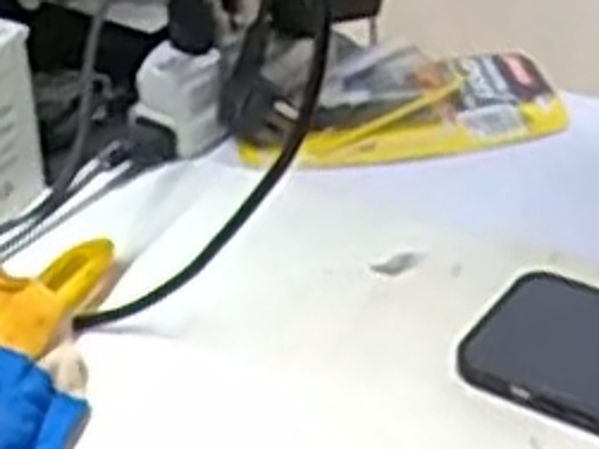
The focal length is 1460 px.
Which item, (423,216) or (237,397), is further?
(423,216)

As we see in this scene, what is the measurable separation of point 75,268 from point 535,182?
0.259 meters

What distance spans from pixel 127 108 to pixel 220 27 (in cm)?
7.2

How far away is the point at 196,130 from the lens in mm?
806

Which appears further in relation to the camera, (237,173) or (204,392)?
(237,173)

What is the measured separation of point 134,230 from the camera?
79.2 cm

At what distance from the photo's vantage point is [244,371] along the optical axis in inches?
24.95

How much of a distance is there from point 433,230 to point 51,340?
201 mm

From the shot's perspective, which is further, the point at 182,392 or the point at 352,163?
the point at 352,163

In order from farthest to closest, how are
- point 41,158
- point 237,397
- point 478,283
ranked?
point 41,158, point 478,283, point 237,397

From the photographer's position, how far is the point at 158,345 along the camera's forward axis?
25.56 inches

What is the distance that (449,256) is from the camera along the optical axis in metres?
0.711

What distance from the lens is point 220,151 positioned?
0.800 meters

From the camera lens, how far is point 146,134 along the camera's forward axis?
81.0cm

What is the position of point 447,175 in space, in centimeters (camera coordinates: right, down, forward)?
(7.9, -2.6, 78.2)

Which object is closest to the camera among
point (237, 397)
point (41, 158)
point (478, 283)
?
point (237, 397)

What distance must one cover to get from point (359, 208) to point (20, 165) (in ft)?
0.589

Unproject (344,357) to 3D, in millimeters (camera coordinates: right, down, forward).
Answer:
(20, 59, 649)

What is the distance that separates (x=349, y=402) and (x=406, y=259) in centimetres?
11.1

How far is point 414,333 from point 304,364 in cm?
5.9

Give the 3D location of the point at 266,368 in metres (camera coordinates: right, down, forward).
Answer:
(-0.015, 0.063, 0.642)

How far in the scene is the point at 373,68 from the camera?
34.80 inches

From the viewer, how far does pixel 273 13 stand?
0.858 meters
